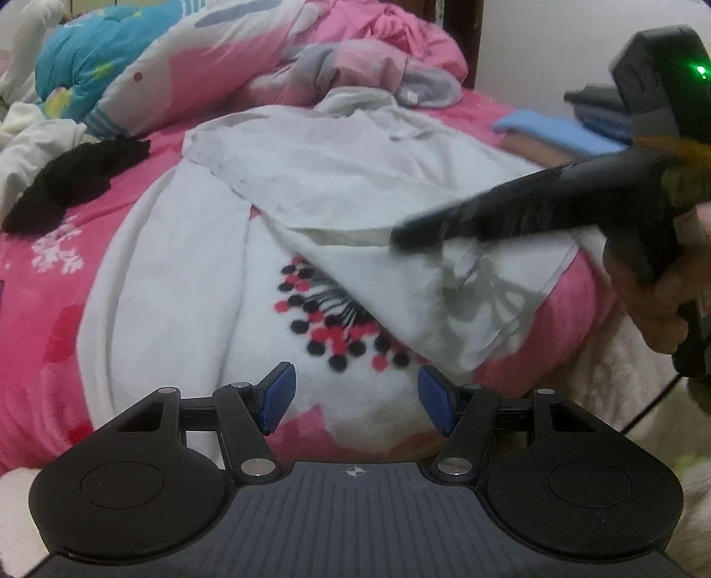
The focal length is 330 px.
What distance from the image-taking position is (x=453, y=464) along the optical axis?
0.061 meters

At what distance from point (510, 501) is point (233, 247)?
0.756 feet

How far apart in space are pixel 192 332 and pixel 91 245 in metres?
0.184

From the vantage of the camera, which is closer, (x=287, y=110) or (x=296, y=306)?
(x=296, y=306)

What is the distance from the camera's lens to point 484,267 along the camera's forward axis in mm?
212

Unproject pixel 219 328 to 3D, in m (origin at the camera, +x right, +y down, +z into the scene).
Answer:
(-0.078, 0.021, 0.178)

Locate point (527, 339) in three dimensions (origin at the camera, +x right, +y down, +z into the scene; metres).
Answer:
(0.117, 0.033, 0.206)

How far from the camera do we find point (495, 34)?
4.777 ft

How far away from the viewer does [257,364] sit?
16.7 cm

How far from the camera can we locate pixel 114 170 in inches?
15.19

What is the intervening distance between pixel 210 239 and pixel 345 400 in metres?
0.161

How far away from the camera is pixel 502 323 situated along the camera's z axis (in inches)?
7.57

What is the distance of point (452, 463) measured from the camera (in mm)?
61

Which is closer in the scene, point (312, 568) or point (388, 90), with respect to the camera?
point (312, 568)

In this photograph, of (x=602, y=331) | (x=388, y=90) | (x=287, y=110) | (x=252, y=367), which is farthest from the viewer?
(x=388, y=90)

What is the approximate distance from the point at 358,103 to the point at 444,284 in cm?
48.3

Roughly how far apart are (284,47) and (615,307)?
29.91 inches

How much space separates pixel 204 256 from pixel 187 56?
1.732 feet

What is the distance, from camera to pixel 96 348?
0.488 feet

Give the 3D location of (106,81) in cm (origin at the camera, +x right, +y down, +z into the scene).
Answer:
(-51.1, -43.1, 42.9)

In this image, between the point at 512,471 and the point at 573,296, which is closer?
the point at 512,471

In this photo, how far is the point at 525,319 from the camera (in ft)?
0.658

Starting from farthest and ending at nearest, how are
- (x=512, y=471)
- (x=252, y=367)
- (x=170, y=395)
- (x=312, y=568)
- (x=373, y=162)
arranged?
(x=373, y=162)
(x=252, y=367)
(x=170, y=395)
(x=512, y=471)
(x=312, y=568)
